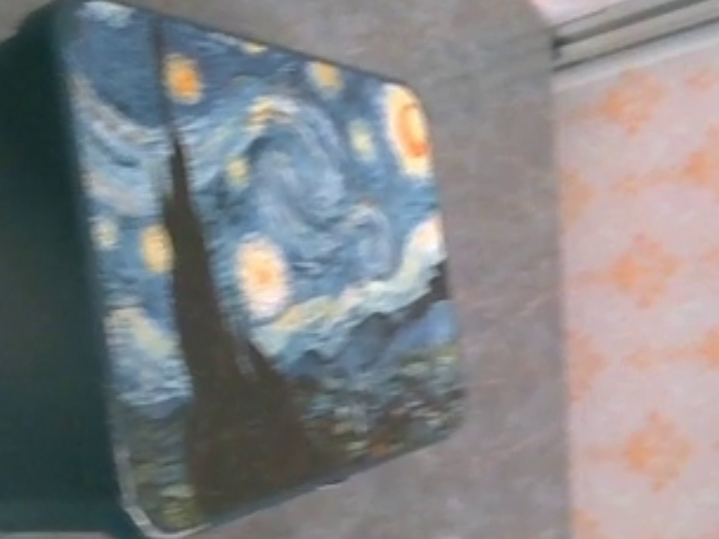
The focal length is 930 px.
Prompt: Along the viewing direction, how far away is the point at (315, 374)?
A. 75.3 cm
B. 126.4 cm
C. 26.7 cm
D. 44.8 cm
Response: C

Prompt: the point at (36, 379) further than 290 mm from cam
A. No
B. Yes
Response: A

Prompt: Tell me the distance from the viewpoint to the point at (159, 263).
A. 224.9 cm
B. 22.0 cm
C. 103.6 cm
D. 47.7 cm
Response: B

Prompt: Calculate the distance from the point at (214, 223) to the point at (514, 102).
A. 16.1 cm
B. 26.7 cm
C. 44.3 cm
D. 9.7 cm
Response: C

